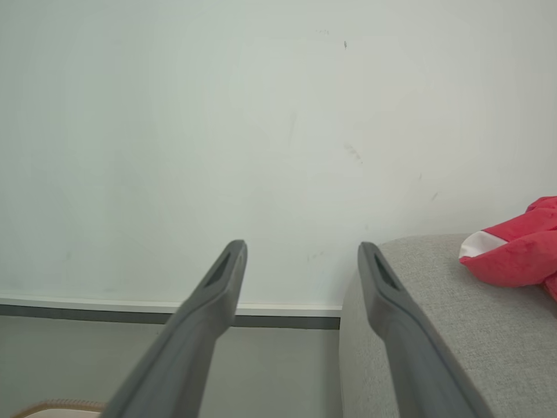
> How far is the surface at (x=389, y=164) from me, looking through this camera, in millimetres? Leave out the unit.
495
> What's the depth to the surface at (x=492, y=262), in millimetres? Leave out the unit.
245
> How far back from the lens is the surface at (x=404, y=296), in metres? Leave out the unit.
0.077
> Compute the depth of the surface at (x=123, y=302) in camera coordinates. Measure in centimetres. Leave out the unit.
70.7
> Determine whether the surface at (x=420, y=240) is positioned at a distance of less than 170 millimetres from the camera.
No
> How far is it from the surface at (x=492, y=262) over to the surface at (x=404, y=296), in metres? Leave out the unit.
0.239
